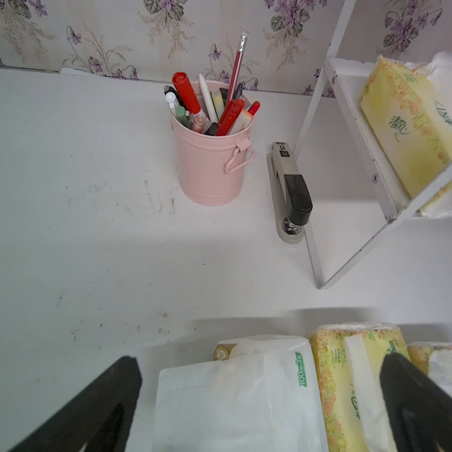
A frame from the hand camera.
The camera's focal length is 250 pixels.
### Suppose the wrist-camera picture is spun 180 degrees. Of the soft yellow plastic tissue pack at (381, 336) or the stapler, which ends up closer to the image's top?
the soft yellow plastic tissue pack

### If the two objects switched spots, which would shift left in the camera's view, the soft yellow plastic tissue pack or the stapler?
the soft yellow plastic tissue pack

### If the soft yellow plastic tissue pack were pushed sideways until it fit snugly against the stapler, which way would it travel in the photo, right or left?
left

